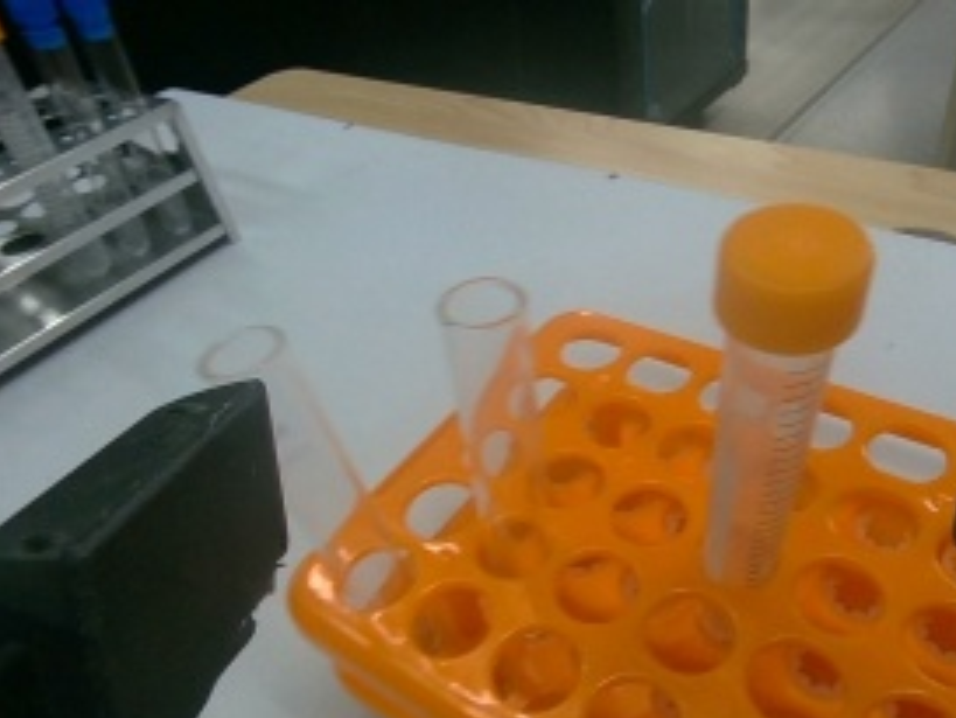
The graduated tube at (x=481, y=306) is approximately 0.014 metres in width.
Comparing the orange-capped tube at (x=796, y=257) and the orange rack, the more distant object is the orange rack.
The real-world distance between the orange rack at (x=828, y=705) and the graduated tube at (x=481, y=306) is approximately 0.097 metres.
